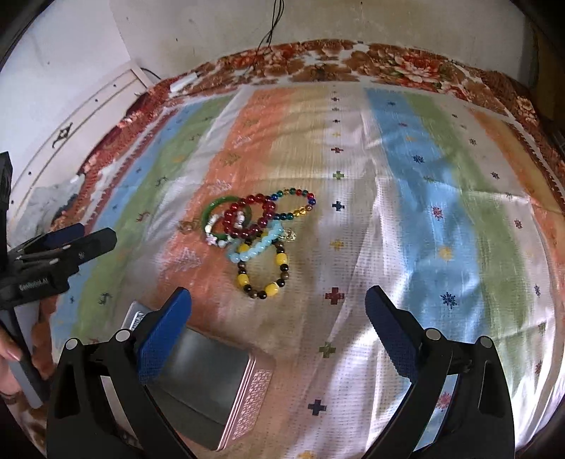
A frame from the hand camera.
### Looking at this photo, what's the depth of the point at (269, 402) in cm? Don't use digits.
Sixteen centimetres

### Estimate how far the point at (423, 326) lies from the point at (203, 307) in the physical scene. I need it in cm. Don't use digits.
Twenty-four centimetres

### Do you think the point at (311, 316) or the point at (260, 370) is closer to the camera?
The point at (260, 370)

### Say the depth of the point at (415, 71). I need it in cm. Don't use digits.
Forty-nine centimetres

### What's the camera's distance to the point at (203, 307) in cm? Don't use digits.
Twenty-three centimetres

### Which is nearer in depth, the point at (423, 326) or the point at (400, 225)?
The point at (423, 326)

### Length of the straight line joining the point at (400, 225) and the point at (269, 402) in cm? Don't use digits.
Twenty-four centimetres

